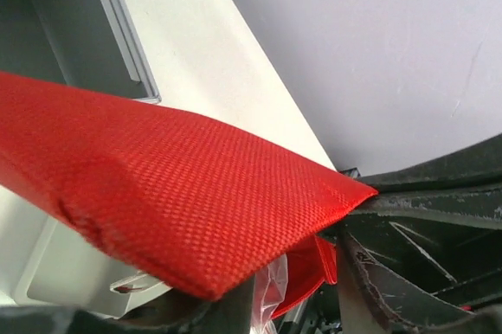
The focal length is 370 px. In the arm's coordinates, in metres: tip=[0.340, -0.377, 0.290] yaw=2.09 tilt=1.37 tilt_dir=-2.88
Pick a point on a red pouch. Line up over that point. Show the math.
Red pouch: at (183, 195)
Where the gripper would land: (43, 291)
Gap right in the picture ~ -0.063 m (as if seen from straight overhead; perspective puts the point's pixel right of the landing spot)
Gap up in the picture ~ -0.003 m
Picture right, in the arm's axes = (cos(yaw), sin(yaw)) = (cos(2.09), sin(2.09)) = (-0.496, 0.868)
Picture up, in the arm's axes = (-sin(yaw), cos(yaw)) = (-0.868, -0.496)
Move = gap right * picture right + gap up * picture up = -0.063 * (-0.496, 0.868) + (-0.003) * (-0.868, -0.496) = (0.034, -0.053) m
New position = tip + move = (0.340, -0.377) + (0.034, -0.053) = (0.374, -0.430) m
Length of the move = sqrt(0.034**2 + (-0.053)**2) = 0.063 m
Lined up before moving (within 0.02 m)? 0.063 >= 0.02, so no
